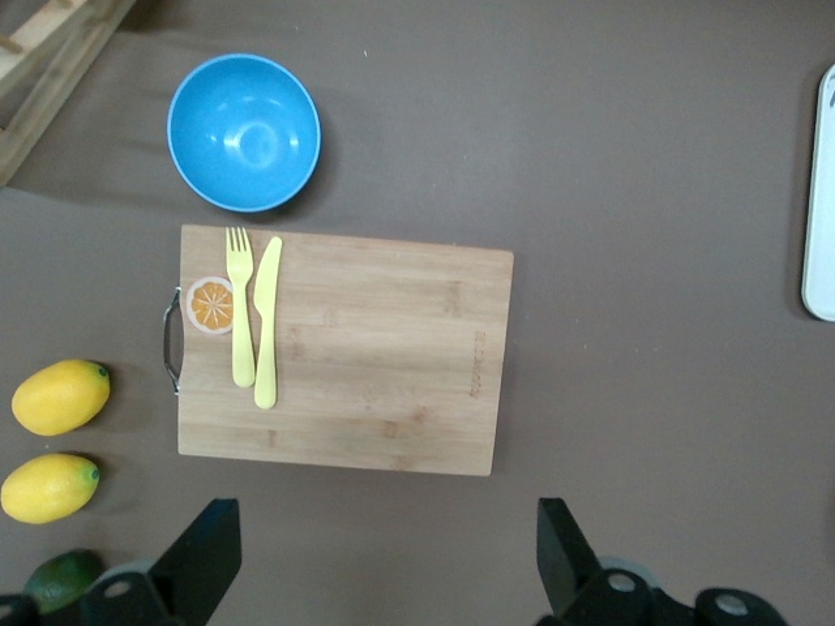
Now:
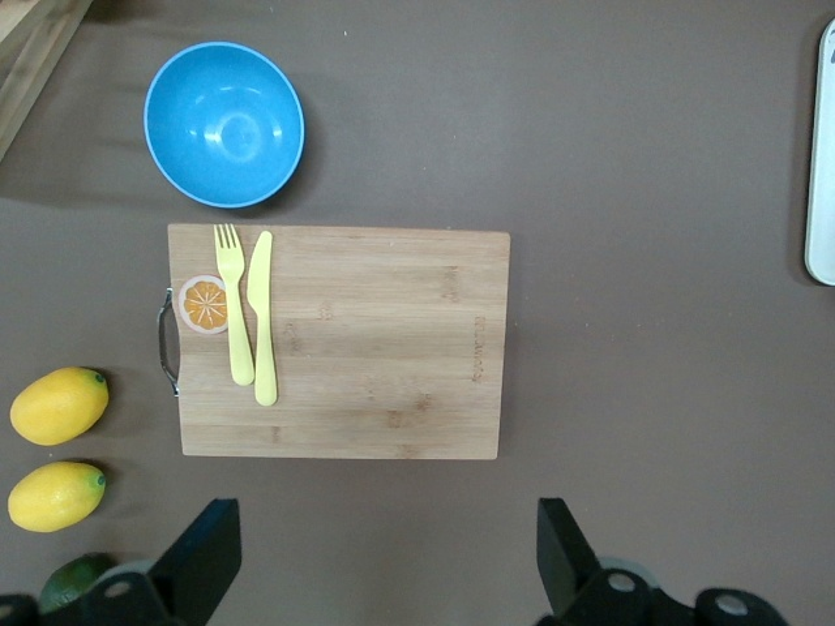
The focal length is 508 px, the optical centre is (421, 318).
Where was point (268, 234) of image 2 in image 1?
[278, 239]
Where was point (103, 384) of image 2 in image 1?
[106, 377]
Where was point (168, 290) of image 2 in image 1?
[177, 289]
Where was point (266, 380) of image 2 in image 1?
[266, 383]
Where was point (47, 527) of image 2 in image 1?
[38, 519]
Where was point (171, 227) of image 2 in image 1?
[185, 228]
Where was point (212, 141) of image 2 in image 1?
[230, 147]
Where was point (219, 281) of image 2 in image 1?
[228, 282]
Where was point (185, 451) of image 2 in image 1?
[181, 450]
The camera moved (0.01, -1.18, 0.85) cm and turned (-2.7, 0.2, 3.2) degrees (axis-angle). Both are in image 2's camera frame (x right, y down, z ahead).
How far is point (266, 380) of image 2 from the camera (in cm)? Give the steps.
Same point in image 1: (266, 383)
Lens distortion: small
With the camera's turn undone = (266, 383) rotated by (2.7, -0.2, -3.2) degrees = (268, 367)
Disparity in y = 367 − 380 = -13 px
Pixels from centre = 367 − 318 = 49 px
Depth = (focal length × move down − pixels from centre × move ahead) ÷ disparity = (508 × (-1.18) − 49 × 0.85) ÷ (-13) = (-599.44 − 41.65) ÷ (-13) = -641.09 ÷ (-13) = 49.3 cm
